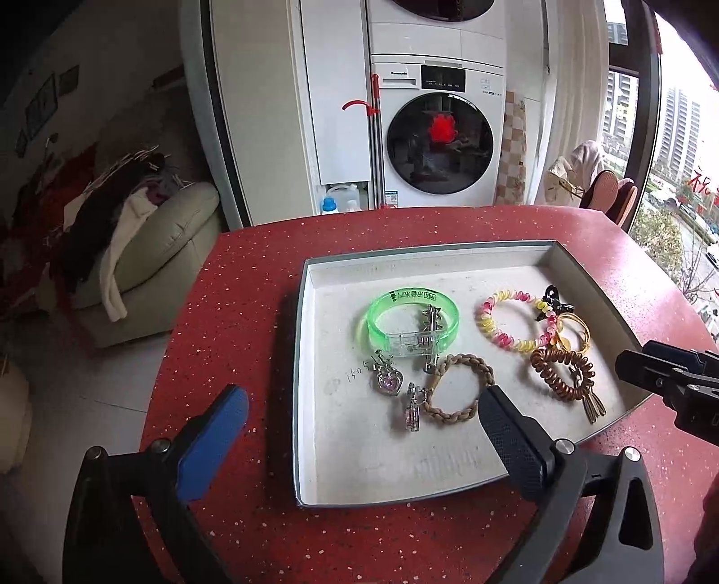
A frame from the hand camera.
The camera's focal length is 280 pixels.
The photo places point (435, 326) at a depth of 22.1 cm.
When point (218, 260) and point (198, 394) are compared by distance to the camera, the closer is point (198, 394).
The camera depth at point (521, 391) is 17.9 cm.
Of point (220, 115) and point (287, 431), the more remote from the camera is point (220, 115).
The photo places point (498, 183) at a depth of 120.6 cm.
